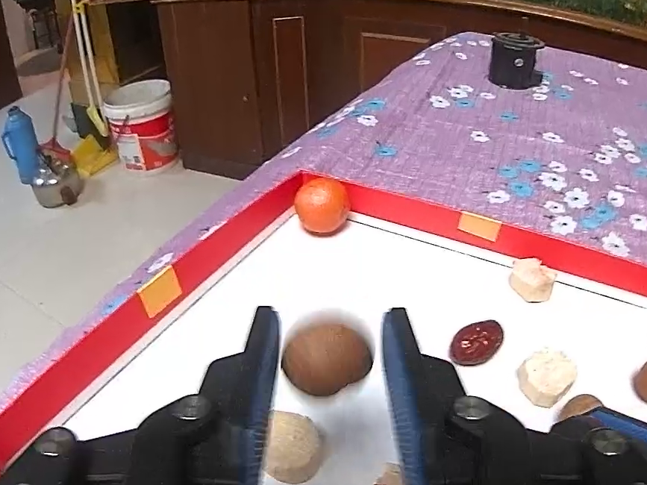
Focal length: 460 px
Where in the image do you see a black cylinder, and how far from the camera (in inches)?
x=516, y=63, 20 inches

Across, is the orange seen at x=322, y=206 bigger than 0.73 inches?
yes

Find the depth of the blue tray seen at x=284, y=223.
I don't see a blue tray.

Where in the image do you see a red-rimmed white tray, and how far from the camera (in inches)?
x=557, y=248, 10 inches

